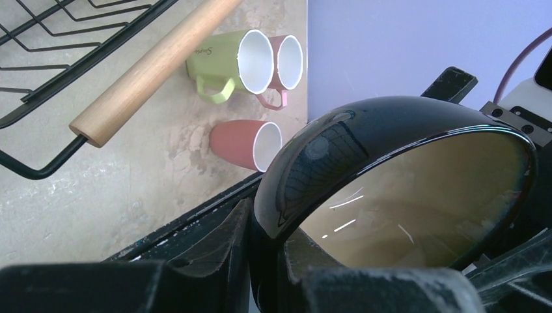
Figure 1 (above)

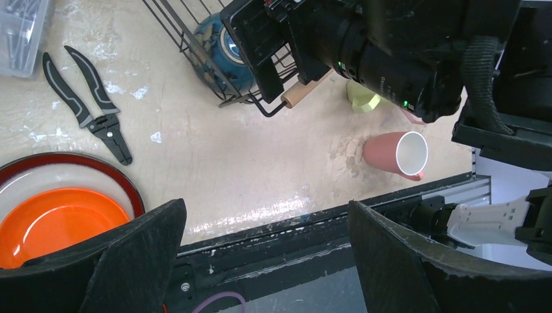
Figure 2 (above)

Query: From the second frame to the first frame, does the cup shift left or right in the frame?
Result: left
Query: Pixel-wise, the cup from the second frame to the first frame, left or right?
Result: left
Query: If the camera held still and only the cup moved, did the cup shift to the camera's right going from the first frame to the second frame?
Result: yes
